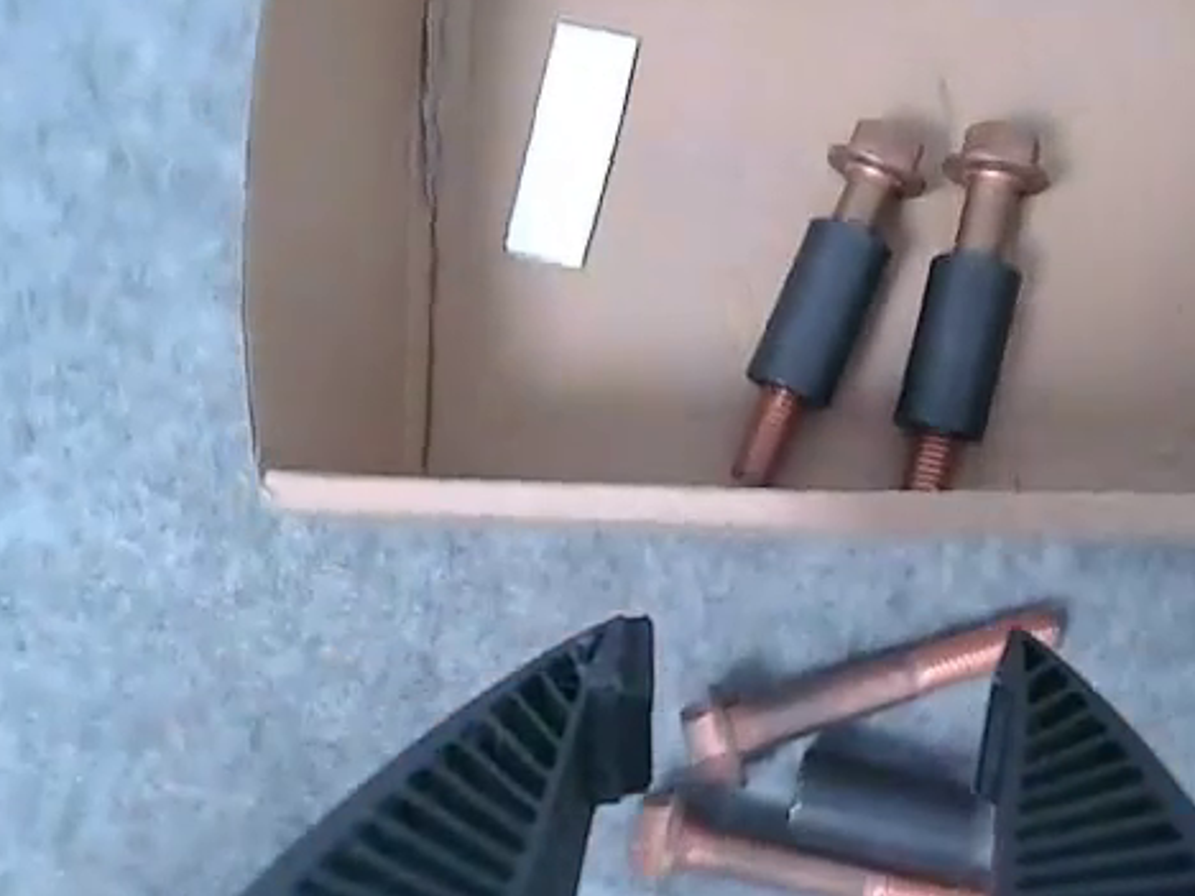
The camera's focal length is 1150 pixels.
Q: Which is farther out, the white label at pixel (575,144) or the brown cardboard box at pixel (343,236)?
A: It's the white label.
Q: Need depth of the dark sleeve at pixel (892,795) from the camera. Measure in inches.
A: The camera is 8.4in from the dark sleeve at pixel (892,795).
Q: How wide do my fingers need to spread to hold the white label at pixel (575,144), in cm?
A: 1.9cm wide.
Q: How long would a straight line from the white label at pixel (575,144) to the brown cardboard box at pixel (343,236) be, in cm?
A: roughly 5.5cm
